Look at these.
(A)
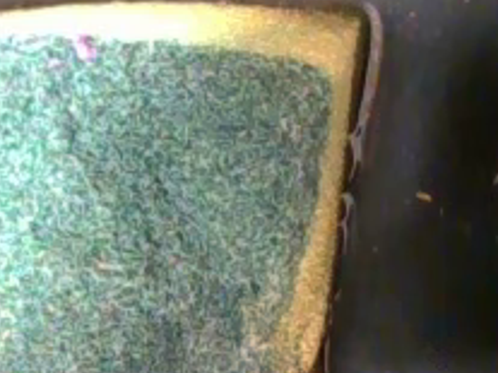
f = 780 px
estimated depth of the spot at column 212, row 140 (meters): 0.089
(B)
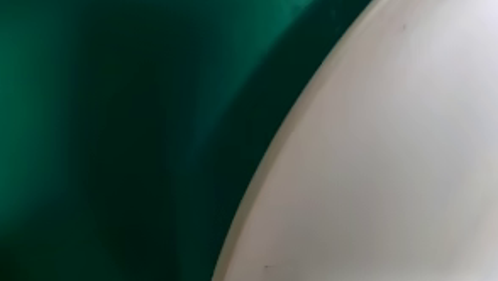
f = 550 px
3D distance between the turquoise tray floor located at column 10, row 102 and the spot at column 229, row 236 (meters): 0.043
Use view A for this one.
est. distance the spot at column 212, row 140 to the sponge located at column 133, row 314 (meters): 0.022
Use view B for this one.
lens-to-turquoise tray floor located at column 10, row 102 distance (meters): 0.087
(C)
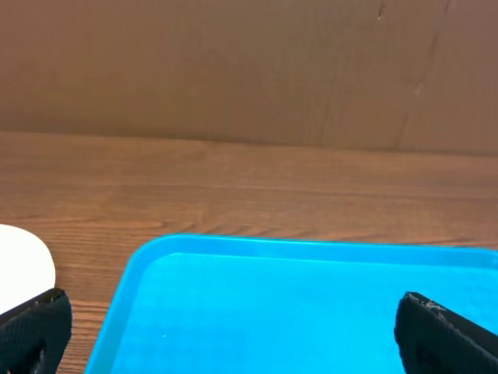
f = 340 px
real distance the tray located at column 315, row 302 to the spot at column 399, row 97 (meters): 0.423
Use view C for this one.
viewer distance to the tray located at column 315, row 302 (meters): 0.309
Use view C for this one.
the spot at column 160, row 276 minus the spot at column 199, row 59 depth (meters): -0.227
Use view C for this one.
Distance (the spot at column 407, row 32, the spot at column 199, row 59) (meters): 0.327
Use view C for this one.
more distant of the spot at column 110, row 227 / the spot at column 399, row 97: spot at column 399, row 97
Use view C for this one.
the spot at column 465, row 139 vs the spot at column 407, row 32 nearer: spot at column 407, row 32
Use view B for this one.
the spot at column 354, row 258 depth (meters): 0.098
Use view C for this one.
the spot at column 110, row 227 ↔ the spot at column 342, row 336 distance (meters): 0.269
